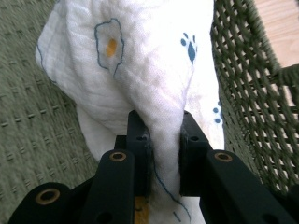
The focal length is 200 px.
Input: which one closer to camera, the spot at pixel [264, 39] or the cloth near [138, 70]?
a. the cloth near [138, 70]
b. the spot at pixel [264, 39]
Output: a
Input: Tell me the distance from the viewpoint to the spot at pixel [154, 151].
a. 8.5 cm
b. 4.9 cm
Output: a
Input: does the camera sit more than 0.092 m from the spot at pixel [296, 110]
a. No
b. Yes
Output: b
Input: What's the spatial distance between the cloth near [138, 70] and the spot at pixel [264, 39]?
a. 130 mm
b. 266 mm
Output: a
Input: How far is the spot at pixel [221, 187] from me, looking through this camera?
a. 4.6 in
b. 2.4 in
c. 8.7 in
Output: b
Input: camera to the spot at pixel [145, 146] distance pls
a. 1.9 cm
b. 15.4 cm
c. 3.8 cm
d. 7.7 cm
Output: d
